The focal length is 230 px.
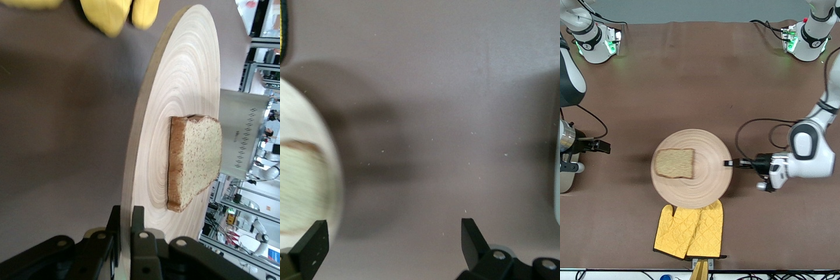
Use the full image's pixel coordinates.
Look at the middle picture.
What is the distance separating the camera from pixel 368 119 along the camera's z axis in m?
0.346

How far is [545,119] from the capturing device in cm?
32.3

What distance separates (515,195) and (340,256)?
1.064 feet

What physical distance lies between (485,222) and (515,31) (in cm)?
28.3

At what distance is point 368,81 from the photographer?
0.335m

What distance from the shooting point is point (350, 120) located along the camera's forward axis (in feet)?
1.146

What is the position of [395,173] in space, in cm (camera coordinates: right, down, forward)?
(-3.9, 5.3, 36.1)

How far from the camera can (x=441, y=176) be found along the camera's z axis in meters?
0.355

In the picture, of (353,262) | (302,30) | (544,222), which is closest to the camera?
(302,30)

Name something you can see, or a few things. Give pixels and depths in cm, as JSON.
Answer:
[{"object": "plate", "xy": [280, 111], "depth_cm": 28.9}]

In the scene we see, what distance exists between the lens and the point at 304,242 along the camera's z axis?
11.8cm

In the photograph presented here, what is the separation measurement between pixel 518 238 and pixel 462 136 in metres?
0.190

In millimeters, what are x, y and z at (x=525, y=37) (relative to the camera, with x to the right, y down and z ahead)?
(140, -135, 303)

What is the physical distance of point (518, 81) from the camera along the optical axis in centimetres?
31.6

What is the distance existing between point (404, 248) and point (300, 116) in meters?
0.274

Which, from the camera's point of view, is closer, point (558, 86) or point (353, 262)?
point (558, 86)

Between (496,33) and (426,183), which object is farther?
(426,183)

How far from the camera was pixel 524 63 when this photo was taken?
0.310 meters
